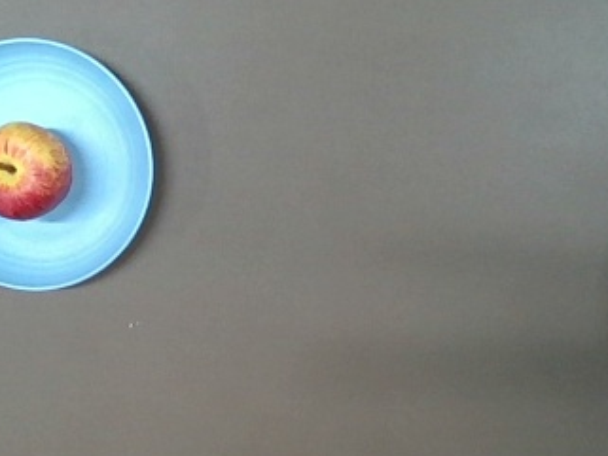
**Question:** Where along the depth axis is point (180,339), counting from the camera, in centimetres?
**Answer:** 60.7 centimetres

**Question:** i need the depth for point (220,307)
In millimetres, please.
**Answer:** 607 millimetres

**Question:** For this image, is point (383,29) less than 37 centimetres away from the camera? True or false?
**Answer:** false

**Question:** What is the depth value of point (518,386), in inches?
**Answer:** 24.7 inches

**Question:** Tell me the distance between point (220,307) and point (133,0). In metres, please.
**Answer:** 0.255 metres

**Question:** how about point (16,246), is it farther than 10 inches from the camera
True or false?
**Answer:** true

